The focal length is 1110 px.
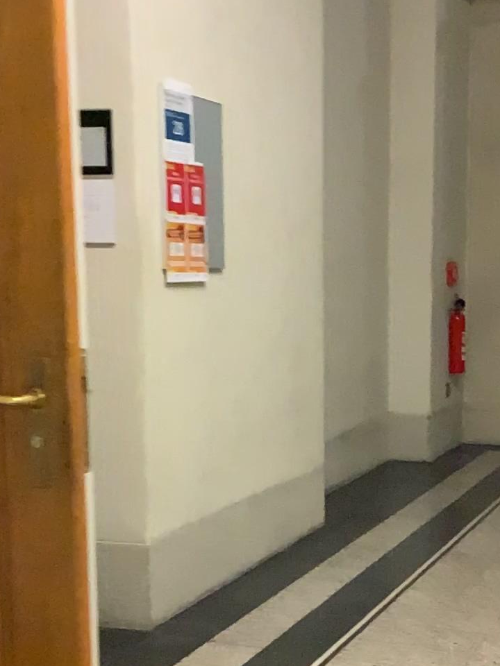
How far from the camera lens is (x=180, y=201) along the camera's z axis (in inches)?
154

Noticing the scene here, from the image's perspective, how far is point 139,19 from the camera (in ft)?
12.0

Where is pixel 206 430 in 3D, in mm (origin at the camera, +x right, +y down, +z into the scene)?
(-162, 367, 4150)

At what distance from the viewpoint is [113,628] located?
366cm

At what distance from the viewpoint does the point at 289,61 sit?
4788mm

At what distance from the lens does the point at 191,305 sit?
158 inches

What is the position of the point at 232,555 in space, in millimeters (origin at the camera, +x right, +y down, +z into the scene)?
(-69, 895, 4400)

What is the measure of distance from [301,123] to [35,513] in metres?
3.20

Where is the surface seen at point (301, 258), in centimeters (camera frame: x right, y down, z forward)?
(23, -33, 497)

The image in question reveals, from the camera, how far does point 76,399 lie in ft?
6.62

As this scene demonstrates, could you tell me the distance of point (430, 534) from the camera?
4.89 meters

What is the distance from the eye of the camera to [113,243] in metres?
3.55

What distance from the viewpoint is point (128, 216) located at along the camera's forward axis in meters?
3.61
